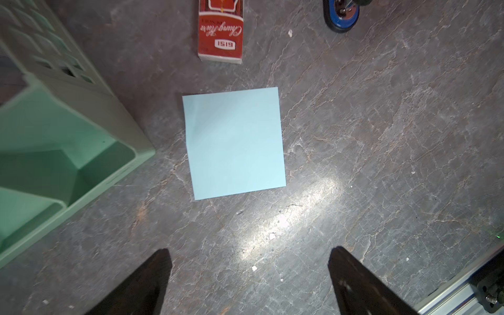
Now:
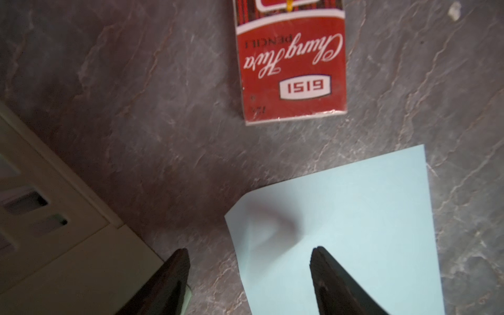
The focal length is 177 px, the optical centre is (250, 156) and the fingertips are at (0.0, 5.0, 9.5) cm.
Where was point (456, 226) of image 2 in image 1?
[290, 128]
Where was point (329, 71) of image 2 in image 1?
[235, 40]
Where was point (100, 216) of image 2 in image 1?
[108, 91]
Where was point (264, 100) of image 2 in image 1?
[207, 46]
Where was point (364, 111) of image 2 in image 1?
[254, 66]
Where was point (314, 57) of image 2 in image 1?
[229, 33]
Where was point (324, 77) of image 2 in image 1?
[233, 42]
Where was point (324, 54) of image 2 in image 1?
[234, 32]
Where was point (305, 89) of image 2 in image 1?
[225, 45]
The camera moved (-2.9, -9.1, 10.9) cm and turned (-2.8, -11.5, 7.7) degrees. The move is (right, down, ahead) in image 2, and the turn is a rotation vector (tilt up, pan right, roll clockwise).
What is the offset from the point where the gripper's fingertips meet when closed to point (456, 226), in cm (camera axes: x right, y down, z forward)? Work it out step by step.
In image 1: (290, 128)
Lens distortion: small
With the camera's turn undone = (290, 128) rotated by (2.8, 11.5, -7.7) degrees = (325, 109)
Parallax in x = 325 - 456 = -131 px
Pixels from centre = 325 - 250 = 75 px
Depth = (focal length · move right - pixels from centre · move ahead) / parallax = (177 · (-2.9) - 75 · 10.9) / (-131) = (-513.3 - 817.5) / (-131) = -1330.8 / (-131) = 10.2 cm
Right of the camera ≈ 11.9 cm
Down from the camera ≈ 3.8 cm
Offset = (right, down, depth) - fingertips = (11.9, 3.8, 10.2) - (0.0, 5.0, 9.5) = (11.9, -1.2, 0.7) cm
If I closed now, would that point be between the fingertips? no
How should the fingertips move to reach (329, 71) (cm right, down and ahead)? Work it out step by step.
In image 1: (235, 40)
Lens distortion: small
With the camera's turn undone = (235, 40) rotated by (2.8, 11.5, -7.7) degrees = (254, 29)
Parallax in x = 254 - 329 = -75 px
Pixels from centre = 254 - 250 = 4 px
Depth = (focal length · move right - pixels from centre · move ahead) / parallax = (177 · (-2.9) - 4 · 10.9) / (-75) = (-513.3 - 43.6) / (-75) = -556.9 / (-75) = 7.4 cm
Right of the camera ≈ 3.3 cm
Down from the camera ≈ -3.3 cm
Offset = (right, down, depth) - fingertips = (3.3, -3.3, 7.4) - (0.0, 5.0, 9.5) = (3.3, -8.3, -2.1) cm
If I closed now, would that point be between the fingertips? no
